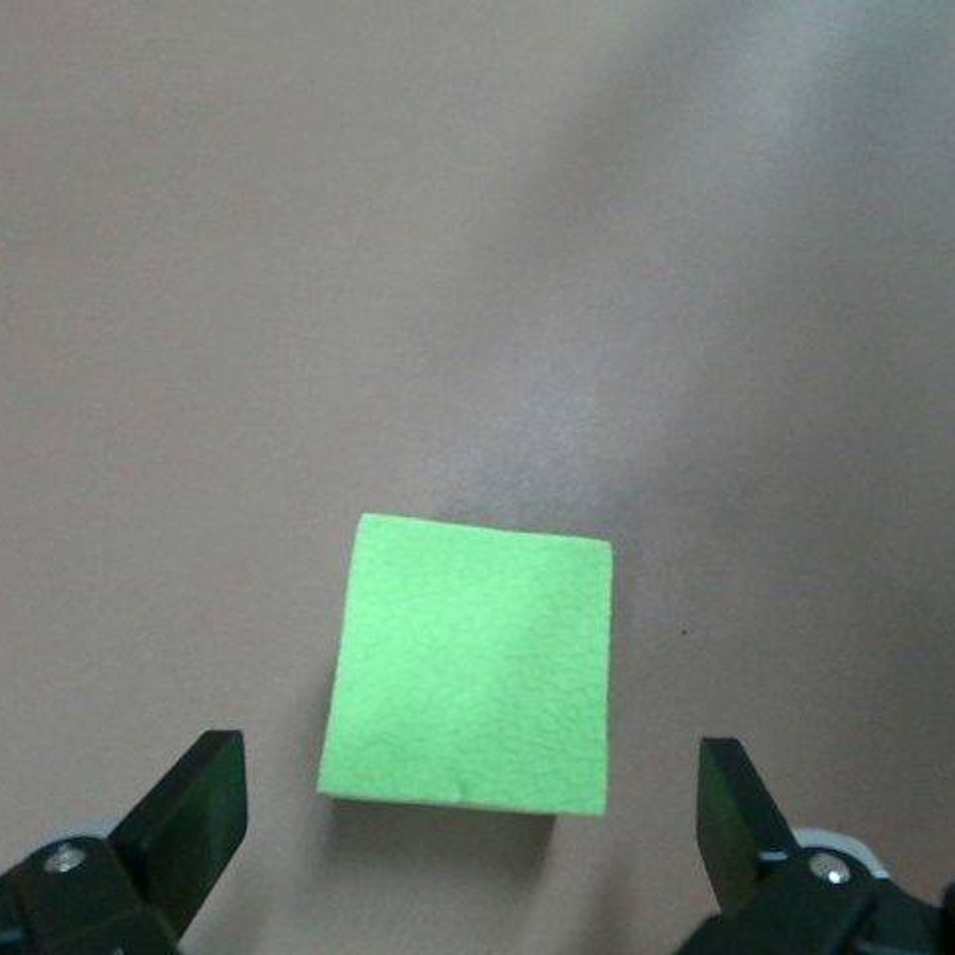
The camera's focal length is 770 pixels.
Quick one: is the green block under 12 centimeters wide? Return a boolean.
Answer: True
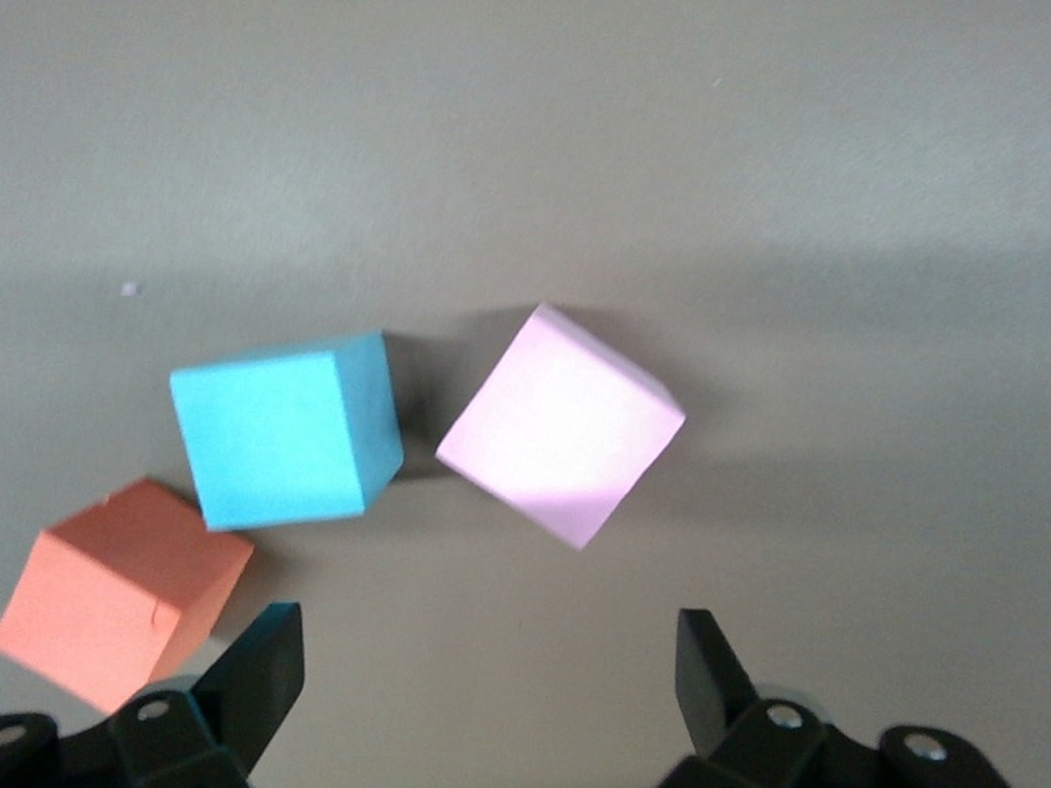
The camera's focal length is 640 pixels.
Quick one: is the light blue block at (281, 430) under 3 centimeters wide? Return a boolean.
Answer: False
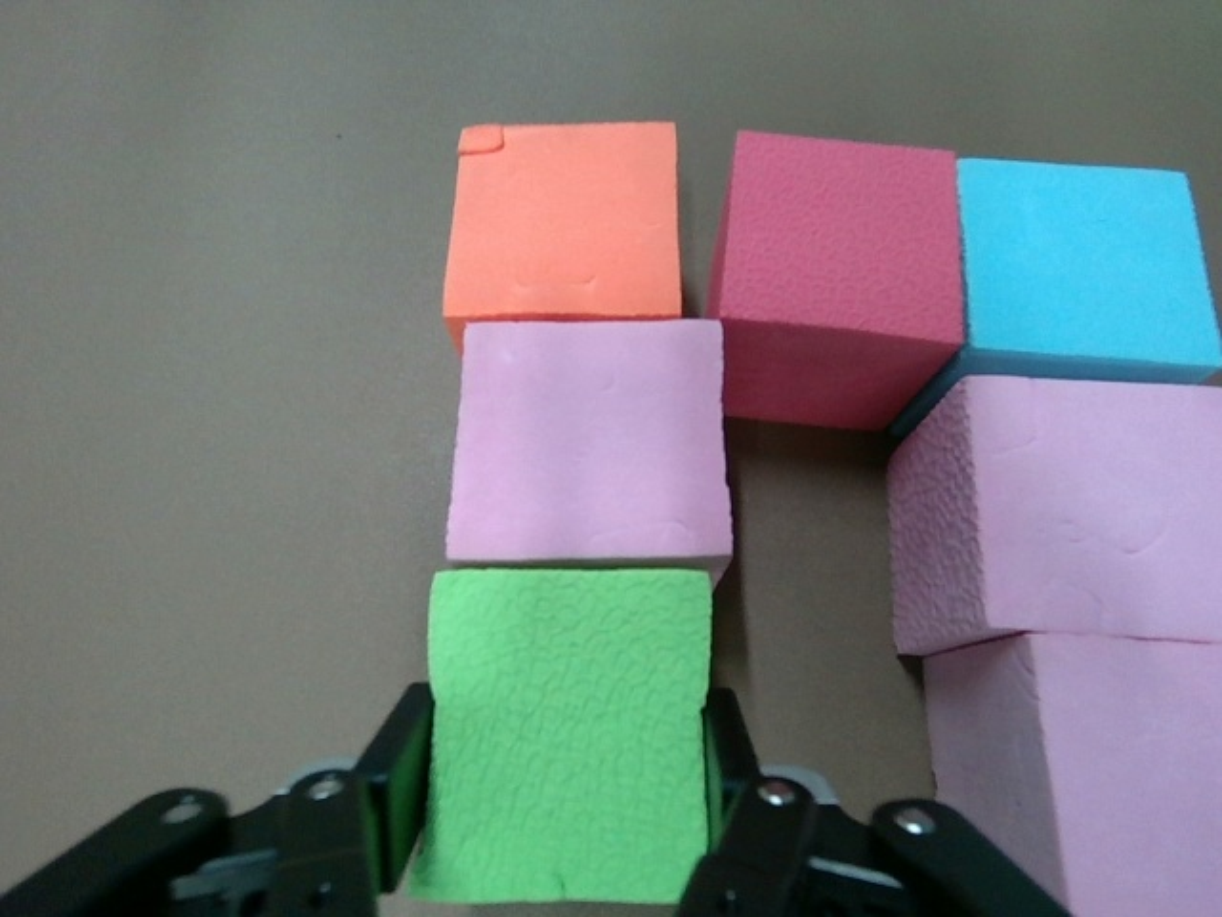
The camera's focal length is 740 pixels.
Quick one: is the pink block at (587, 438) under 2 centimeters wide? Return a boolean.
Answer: False
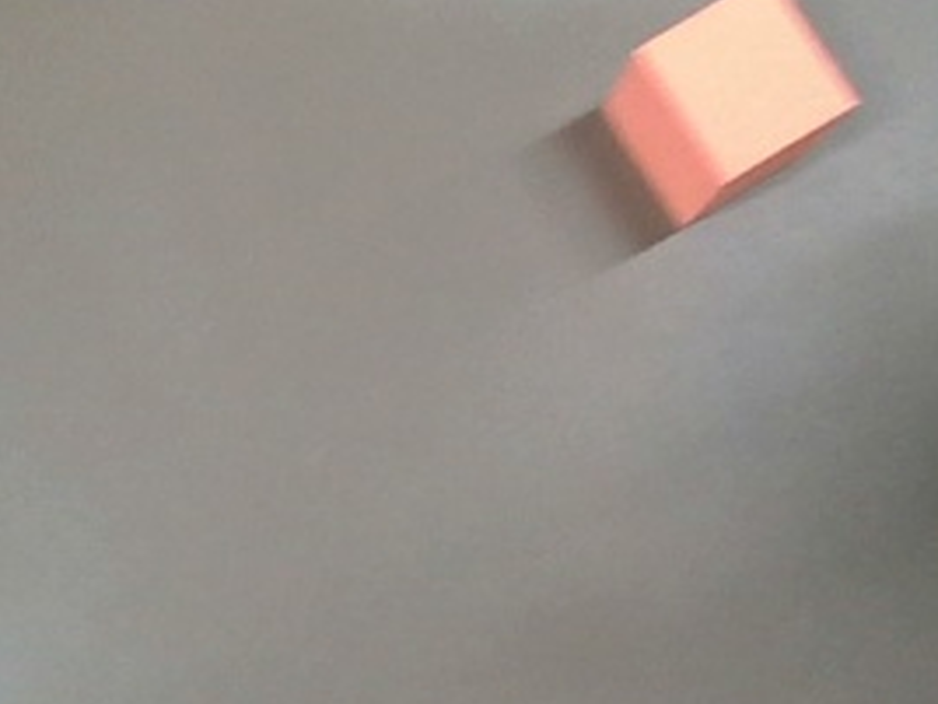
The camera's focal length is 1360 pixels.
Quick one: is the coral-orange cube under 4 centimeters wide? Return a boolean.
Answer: False
